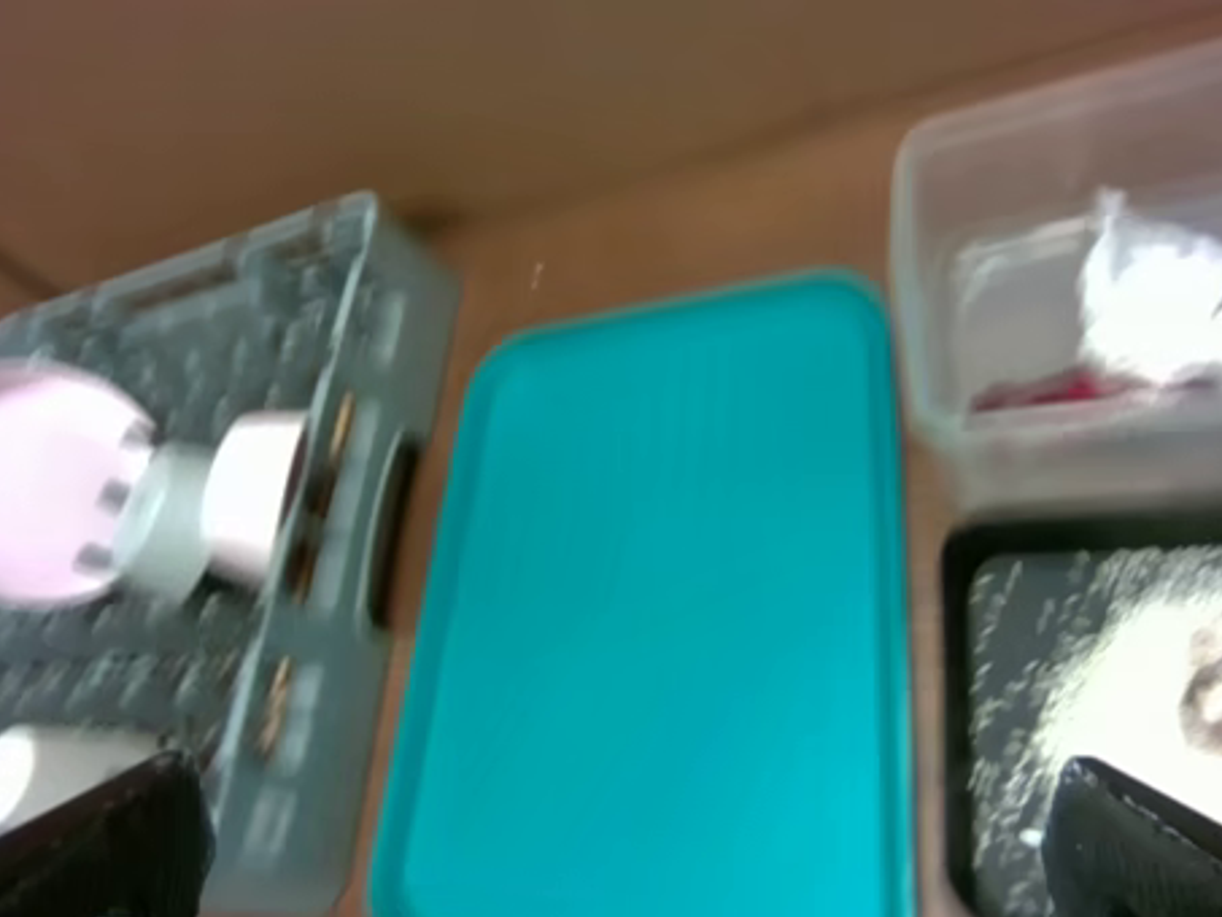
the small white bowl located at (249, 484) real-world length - 11 centimeters
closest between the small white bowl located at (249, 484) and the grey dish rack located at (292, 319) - the small white bowl
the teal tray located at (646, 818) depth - 46 centimeters
